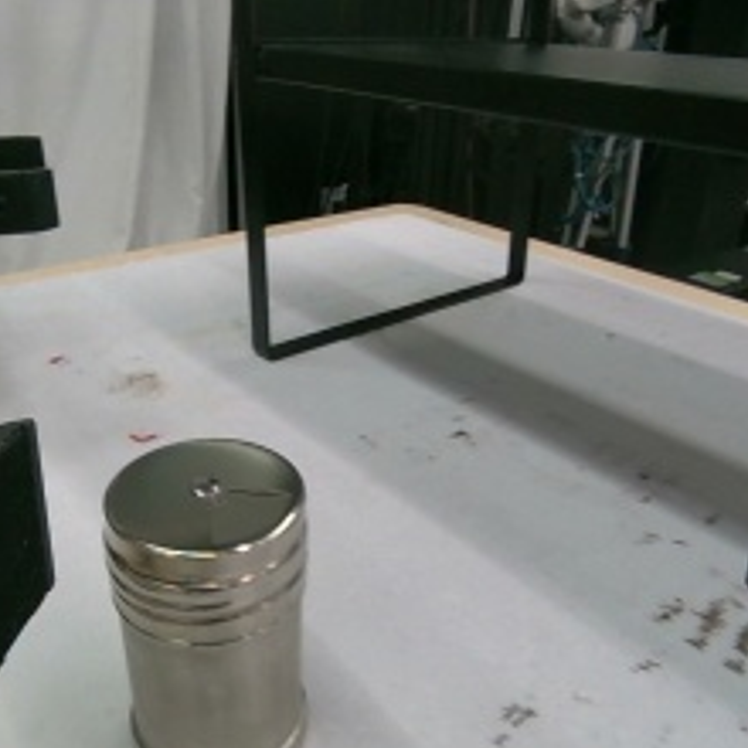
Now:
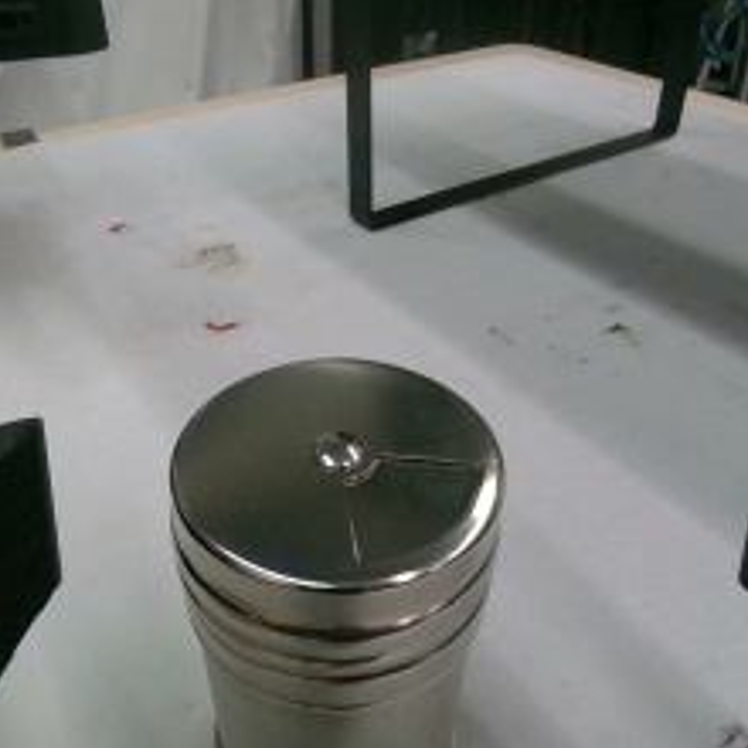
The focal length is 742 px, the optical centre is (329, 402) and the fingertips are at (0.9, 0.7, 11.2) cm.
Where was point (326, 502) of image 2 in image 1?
[198, 514]
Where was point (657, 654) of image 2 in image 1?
[464, 661]
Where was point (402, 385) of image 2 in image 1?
[251, 452]
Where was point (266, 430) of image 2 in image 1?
[164, 477]
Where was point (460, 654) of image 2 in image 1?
[289, 620]
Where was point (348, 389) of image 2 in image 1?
[216, 454]
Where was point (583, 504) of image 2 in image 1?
[420, 562]
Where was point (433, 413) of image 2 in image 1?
[268, 465]
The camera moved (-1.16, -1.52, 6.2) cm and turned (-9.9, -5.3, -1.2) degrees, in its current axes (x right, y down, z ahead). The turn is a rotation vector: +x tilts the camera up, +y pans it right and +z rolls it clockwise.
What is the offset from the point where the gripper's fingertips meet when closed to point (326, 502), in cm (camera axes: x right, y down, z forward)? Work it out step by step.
Match in image 1: (198, 514)
Lens distortion: small
Without the rotation = (198, 514) rotated by (9.9, 5.3, 1.2) degrees = (268, 382)
Parallax in y = 382 - 502 = -120 px
Pixels from centre = 382 - 402 = -20 px
Depth = (focal length * move down - pixels from centre * move ahead) / parallax = (742 * (-1.52) - (-20) * 6.2) / (-120) = (-1127.84 - (-124)) / (-120) = -1003.84 / (-120) = 8.4 cm
Right of the camera = (x - centre x) * depth / focal length = (326 - 329) * 8.4 / 742 = 0.0 cm
Down from the camera = (y - centre y) * depth / focal length = (502 - 402) * 8.4 / 742 = 1.1 cm
Offset = (right, down, depth) - fingertips = (0.0, 1.1, 8.4) - (0.9, 0.7, 11.2) = (-0.9, 0.4, -2.8) cm
Between the fingers? maybe
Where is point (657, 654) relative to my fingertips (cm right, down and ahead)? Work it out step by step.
Match in image 1: (464, 661)
Lens distortion: small
Without the rotation = (464, 661) rotated by (9.9, 5.3, 1.2) degrees = (525, 531)
Parallax in x = 525 - 657 = -132 px
Pixels from centre = 525 - 329 = 196 px
Depth = (focal length * move right - pixels from centre * move ahead) / parallax = (742 * (-1.16) - 196 * 6.2) / (-132) = (-860.72 - 1215.2) / (-132) = -2075.92 / (-132) = 15.7 cm
Right of the camera = (x - centre x) * depth / focal length = (657 - 329) * 15.7 / 742 = 6.9 cm
Down from the camera = (y - centre y) * depth / focal length = (654 - 402) * 15.7 / 742 = 5.3 cm
Offset = (right, down, depth) - fingertips = (6.9, 5.3, 15.7) - (0.9, 0.7, 11.2) = (6.0, 4.6, 4.5) cm
Between the fingers? no
